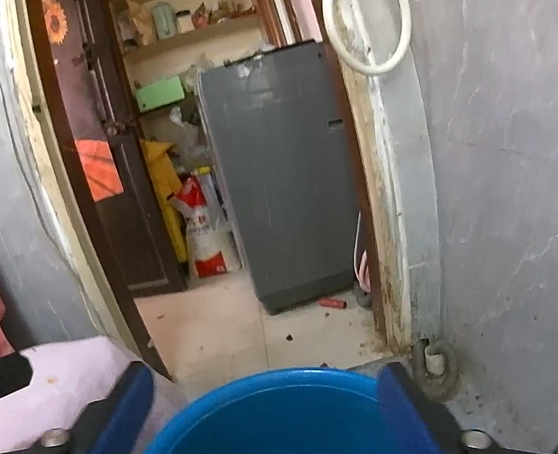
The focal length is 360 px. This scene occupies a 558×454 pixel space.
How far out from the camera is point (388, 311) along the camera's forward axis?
90.2 centimetres

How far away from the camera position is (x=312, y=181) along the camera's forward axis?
3.716ft

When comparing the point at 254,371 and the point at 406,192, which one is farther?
the point at 254,371

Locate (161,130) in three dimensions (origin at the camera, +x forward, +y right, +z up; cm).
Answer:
(166.3, -57.4, 48.9)

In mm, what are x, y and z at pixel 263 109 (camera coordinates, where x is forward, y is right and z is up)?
(1047, -43, 360)

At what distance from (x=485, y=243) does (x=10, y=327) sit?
1.138m

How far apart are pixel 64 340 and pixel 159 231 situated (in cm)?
84.1

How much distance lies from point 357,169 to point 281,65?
430mm

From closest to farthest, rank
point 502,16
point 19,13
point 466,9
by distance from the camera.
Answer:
point 502,16
point 466,9
point 19,13

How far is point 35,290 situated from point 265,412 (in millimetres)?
689

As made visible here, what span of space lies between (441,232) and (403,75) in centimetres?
36.9

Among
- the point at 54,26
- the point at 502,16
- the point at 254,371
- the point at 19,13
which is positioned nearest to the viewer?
the point at 502,16

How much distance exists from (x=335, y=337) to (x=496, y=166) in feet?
2.377

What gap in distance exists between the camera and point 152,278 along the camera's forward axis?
1.604 metres

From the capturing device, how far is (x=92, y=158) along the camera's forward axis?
1414 mm

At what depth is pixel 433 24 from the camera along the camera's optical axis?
55.6 centimetres

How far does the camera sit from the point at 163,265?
5.224ft

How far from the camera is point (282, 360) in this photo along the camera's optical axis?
100.9 centimetres

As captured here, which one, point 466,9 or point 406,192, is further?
point 406,192

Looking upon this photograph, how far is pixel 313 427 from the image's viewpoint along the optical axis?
1.199 ft

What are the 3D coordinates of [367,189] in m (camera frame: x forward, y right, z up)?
(0.824, 0.207, 0.091)

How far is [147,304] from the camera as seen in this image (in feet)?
5.067

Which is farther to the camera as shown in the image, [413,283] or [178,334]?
[178,334]
